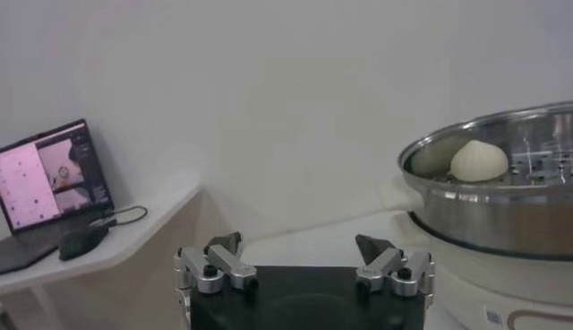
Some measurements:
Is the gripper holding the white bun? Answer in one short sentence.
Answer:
No, the gripper is not holding the bun.
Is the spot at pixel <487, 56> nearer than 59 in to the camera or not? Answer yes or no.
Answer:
Yes
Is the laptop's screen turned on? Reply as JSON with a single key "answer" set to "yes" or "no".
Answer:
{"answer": "yes"}
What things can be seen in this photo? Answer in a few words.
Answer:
Laptop, black mouse-like object, white shelf, metal steamer, white bun, gripper
